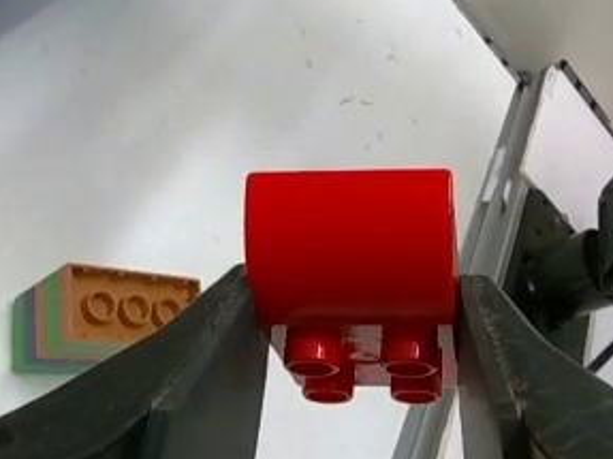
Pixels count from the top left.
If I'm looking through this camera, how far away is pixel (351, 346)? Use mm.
Looks like 140 millimeters.
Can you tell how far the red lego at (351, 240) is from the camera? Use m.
Depth: 0.126 meters.
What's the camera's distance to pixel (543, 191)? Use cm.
It's about 72.9 centimeters away.
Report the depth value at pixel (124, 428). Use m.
Its depth is about 0.081 meters.
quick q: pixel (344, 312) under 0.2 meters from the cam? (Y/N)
Y
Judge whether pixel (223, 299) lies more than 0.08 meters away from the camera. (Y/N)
Y
